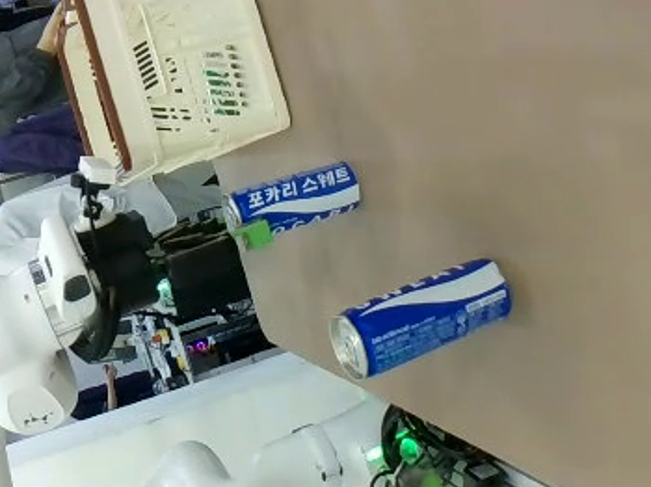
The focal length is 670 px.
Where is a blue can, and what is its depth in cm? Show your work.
Location: (307, 197)
Edges: (228, 220), (357, 184)
Size in pixels = √((357 - 228)² + (220 - 184)²) = 134 px
True size ≈ 13.5 cm
Depth = focal length · true size / size in pixels = 670 · 13.5 / 134 = 67.5 cm
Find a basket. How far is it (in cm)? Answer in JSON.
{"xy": [166, 58], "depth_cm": 71.0}
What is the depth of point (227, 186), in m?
1.12
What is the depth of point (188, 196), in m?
2.04
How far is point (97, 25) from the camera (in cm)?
68.1
